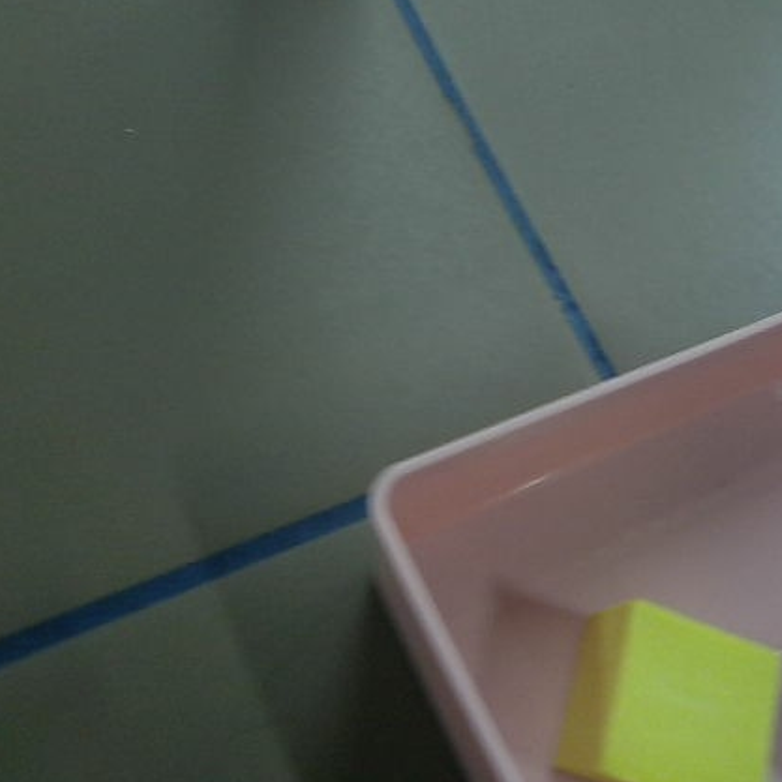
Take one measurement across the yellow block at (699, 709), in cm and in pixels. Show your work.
Physical span ~ 7.7 cm
Edge pixels: (575, 682), (773, 725)
Span in the image = sqrt((773 - 575)**2 + (725 - 682)**2) = 203 px
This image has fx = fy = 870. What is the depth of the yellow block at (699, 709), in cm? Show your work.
Depth = focal length * physical span / span in the image = 870 * 7.7 / 203 = 33.0 cm
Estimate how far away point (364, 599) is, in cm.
36.1
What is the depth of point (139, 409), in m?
0.373
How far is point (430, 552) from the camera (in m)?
0.376
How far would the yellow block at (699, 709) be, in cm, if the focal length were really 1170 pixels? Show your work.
Depth = focal length * physical span / span in the image = 1170 * 7.7 / 203 = 44.4 cm
